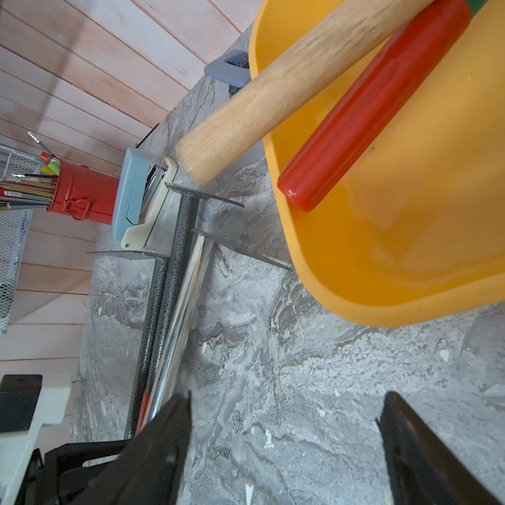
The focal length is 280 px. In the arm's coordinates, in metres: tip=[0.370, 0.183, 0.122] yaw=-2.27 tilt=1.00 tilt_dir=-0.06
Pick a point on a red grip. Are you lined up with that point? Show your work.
Red grip: pixel (407, 58)
Where the gripper would land if it went straight down: (408, 378)
Gap right in the picture ≈ 0.042 m
Gap up in the picture ≈ 0.136 m
Picture right, in the arm's axes = (cos(yaw), sin(yaw)) = (cos(-2.27), sin(-2.27)) = (-0.644, -0.765)
Picture up, in the arm's axes = (-sin(yaw), cos(yaw)) = (0.765, -0.644)
Move = gap right * picture right + gap up * picture up = 0.042 * (-0.644, -0.765) + 0.136 * (0.765, -0.644) = (0.077, -0.120) m
Goal = tip + move = (0.370, 0.183) + (0.077, -0.120) = (0.447, 0.063) m
Distance to move = sqrt(0.077^2 + (-0.120)^2) = 0.143 m
Lined up (within 0.02 m)? 0.143 >= 0.02, so no
